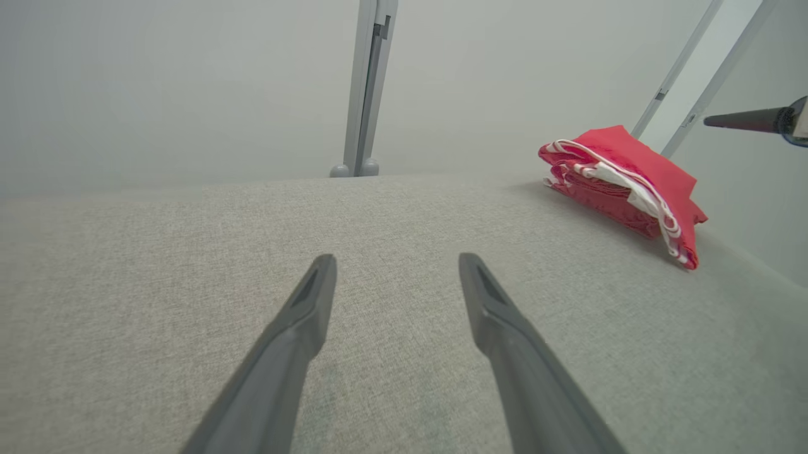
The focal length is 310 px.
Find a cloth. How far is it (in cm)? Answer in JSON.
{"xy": [621, 178], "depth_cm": 30.5}
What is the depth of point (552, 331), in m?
0.191
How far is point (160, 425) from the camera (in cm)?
11.5
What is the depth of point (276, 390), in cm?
6.4
